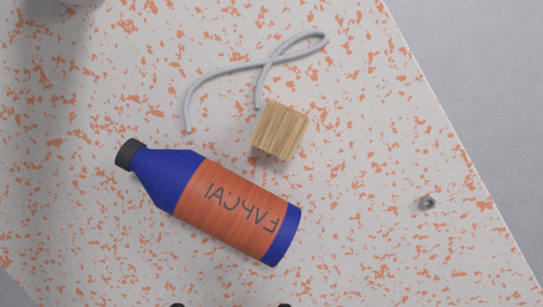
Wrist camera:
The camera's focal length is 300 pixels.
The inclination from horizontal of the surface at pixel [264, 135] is 0 degrees.
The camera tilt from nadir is 16 degrees.
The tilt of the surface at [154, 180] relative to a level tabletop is 29 degrees.
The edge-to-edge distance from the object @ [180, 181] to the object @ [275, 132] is 3.6 centimetres.
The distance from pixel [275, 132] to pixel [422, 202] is 16.5 centimetres.
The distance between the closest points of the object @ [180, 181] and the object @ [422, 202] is 12.0 centimetres.
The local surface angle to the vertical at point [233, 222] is 81 degrees.
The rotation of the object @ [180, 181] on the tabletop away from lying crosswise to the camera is 29 degrees.
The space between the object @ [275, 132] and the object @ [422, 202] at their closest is 13.8 centimetres.
